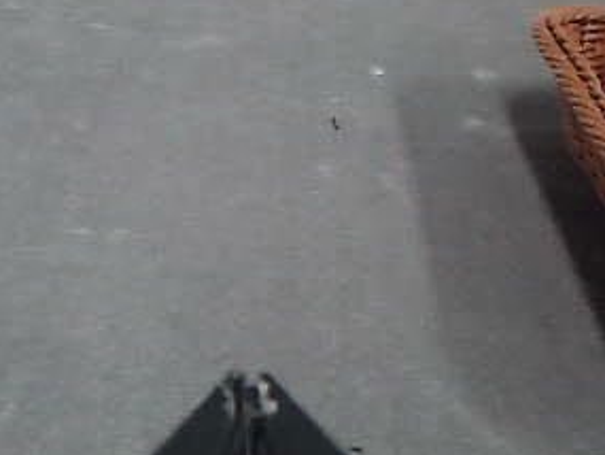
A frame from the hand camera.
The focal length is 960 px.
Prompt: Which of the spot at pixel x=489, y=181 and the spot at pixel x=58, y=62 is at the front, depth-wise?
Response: Depth-wise, of the spot at pixel x=489, y=181 and the spot at pixel x=58, y=62, the nearer is the spot at pixel x=489, y=181.

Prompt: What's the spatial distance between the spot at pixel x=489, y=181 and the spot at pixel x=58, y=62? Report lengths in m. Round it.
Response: Straight-line distance, the spot at pixel x=489, y=181 to the spot at pixel x=58, y=62: 0.26 m.

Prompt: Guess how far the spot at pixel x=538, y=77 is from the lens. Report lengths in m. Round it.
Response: The spot at pixel x=538, y=77 sits 0.59 m from the camera.

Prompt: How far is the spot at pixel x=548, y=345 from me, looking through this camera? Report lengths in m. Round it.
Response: Along the camera's viewing axis, the spot at pixel x=548, y=345 is 0.37 m out.

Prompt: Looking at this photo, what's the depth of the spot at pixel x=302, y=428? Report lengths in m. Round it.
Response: The camera depth at the spot at pixel x=302, y=428 is 0.11 m.

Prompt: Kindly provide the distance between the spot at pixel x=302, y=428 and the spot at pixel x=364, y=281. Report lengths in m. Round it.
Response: The segment joining the spot at pixel x=302, y=428 and the spot at pixel x=364, y=281 has a length of 0.28 m.

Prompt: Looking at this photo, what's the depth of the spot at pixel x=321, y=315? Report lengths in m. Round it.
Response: In camera coordinates, the spot at pixel x=321, y=315 has a depth of 0.37 m.

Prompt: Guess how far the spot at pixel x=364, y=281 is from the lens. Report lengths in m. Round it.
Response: Along the camera's viewing axis, the spot at pixel x=364, y=281 is 0.39 m out.

